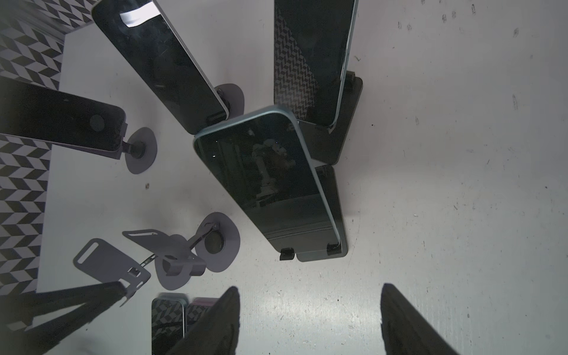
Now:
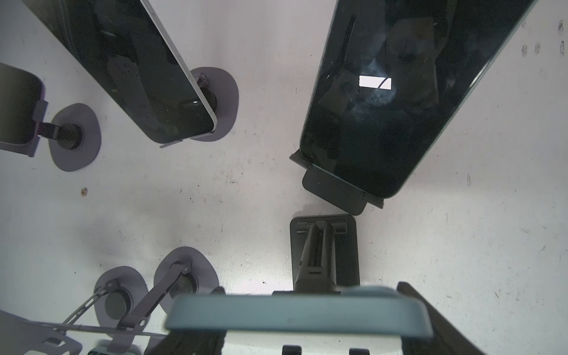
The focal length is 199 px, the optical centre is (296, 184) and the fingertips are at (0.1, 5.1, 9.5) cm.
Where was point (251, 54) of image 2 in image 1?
[250, 68]
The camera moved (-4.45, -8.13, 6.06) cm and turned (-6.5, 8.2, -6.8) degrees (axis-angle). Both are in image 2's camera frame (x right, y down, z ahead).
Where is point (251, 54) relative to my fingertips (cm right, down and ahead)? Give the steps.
Same point in image 1: (250, 68)
Lens distortion: small, but non-square pixels can throw off triangulation
Estimated depth ≈ 23.6 cm
Right of the camera ≈ -5.3 cm
Down from the camera ≈ -14.5 cm
From the fingertips = (right, down, depth) - fingertips = (-5.3, -14.5, 23.6) - (0.1, 5.1, 9.5) = (-5.4, -19.6, 14.1) cm
Between the fingers? no
